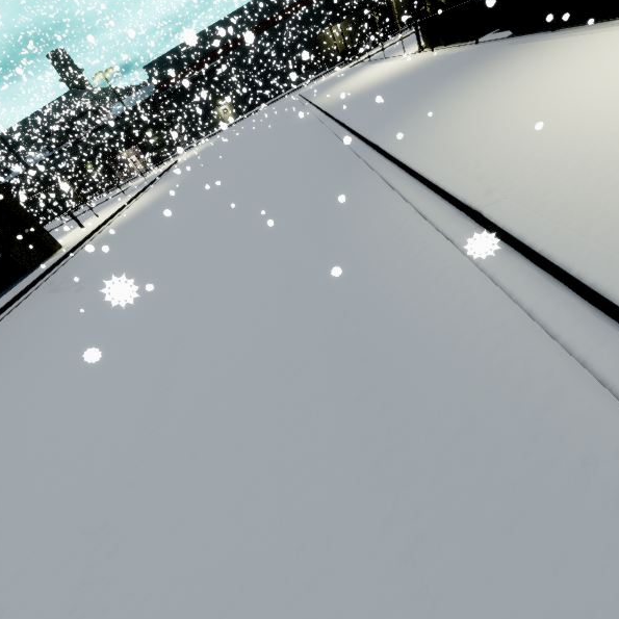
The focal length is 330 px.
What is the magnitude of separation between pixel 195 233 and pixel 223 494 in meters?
9.03

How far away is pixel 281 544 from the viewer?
238 cm

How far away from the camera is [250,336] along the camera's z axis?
4.67m

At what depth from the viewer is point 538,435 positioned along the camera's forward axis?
2194 millimetres

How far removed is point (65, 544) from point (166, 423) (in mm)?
1373

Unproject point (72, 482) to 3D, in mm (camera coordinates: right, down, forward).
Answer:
(-2798, 2048, 3956)

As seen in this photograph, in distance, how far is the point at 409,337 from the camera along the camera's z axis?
338 centimetres

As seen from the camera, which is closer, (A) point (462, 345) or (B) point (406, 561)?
(B) point (406, 561)

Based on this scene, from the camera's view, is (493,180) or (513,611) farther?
(493,180)

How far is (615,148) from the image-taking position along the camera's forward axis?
385cm

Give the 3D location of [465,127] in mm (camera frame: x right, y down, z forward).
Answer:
(3060, -3549, 6533)

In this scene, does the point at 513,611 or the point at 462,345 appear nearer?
the point at 513,611

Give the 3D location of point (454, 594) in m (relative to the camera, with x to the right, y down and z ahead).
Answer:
(0.81, 1.59, 1.78)

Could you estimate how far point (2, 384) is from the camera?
7625mm

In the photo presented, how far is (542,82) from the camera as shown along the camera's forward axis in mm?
6602

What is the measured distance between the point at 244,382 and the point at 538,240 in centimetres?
345

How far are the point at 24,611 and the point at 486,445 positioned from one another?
414 centimetres

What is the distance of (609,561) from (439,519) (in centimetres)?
83

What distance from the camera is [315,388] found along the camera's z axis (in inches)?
133

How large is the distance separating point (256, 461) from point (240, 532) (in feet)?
1.88

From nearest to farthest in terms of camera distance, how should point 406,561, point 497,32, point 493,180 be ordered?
1. point 406,561
2. point 493,180
3. point 497,32

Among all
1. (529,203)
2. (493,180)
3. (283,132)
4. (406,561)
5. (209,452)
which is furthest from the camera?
(283,132)

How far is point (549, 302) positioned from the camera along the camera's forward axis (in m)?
2.85
